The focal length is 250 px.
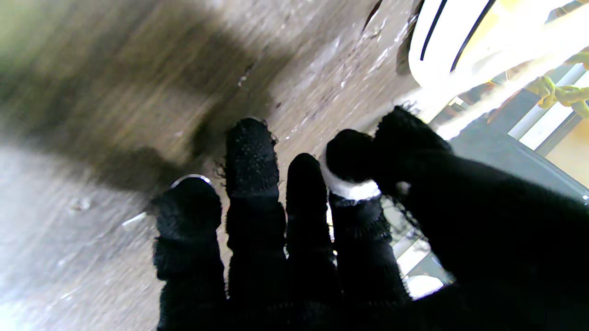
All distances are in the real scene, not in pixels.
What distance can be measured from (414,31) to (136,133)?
0.575 feet

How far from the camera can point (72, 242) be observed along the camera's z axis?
0.080 m

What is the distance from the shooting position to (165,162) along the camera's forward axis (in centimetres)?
8.7

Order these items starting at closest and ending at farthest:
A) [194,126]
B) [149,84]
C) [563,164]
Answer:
[149,84] → [194,126] → [563,164]

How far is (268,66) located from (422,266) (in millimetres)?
454

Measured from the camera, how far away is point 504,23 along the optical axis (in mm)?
131

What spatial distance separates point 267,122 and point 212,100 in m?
0.040

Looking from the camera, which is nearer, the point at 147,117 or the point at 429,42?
the point at 147,117

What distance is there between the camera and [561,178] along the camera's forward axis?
37.5 cm

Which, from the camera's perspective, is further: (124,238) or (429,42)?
(429,42)

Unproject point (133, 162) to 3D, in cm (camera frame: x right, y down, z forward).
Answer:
(-4.8, -0.2, 7.5)

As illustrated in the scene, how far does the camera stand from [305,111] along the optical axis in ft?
0.476

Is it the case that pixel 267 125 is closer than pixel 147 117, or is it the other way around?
pixel 147 117

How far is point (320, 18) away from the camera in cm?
9.2

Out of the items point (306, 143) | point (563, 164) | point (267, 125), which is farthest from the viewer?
point (563, 164)

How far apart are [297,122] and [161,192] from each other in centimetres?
8.1

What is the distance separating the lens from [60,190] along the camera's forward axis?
0.207 ft

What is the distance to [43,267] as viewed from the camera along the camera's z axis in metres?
0.078

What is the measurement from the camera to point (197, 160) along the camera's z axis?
0.100m

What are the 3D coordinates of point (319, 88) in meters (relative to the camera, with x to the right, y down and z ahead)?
(0.015, -0.044, 0.136)

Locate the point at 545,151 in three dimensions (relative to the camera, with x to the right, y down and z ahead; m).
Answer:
(0.399, -0.028, 0.389)

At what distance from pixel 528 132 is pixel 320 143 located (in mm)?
406

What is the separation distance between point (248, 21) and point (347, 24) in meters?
0.057
